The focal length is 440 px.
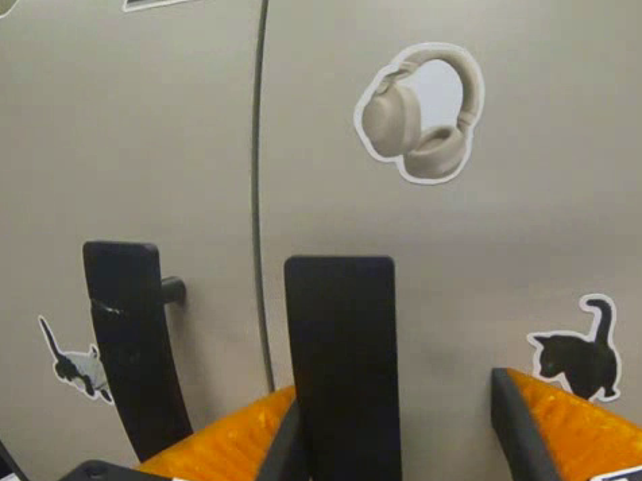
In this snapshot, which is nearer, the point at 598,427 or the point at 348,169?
the point at 598,427

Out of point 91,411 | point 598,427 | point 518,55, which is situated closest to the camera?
point 598,427

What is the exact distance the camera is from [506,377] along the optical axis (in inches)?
4.87

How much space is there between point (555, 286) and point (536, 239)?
0.064 ft

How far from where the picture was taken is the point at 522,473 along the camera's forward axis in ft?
0.259

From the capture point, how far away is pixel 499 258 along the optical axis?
5.08 inches

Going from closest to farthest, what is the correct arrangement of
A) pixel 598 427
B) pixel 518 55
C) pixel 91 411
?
pixel 598 427, pixel 518 55, pixel 91 411

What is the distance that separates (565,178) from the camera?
123 mm

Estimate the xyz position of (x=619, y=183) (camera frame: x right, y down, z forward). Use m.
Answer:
(0.100, -0.019, 0.119)

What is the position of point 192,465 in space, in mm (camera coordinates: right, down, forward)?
(-34, 62, 89)

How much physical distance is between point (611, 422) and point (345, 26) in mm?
163

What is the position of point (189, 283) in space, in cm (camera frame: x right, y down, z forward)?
(-4.8, 1.8, 15.2)

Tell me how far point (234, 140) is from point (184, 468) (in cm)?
11.7

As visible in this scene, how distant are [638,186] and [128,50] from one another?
20.8cm

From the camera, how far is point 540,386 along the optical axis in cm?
11.2

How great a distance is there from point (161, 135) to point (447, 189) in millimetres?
107

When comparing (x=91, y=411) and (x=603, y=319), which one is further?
(x=91, y=411)

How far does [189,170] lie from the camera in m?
0.150

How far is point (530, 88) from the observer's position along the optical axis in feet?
0.403

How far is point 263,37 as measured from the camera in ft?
0.467

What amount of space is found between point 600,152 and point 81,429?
0.268 meters

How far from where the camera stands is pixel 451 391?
0.136 meters
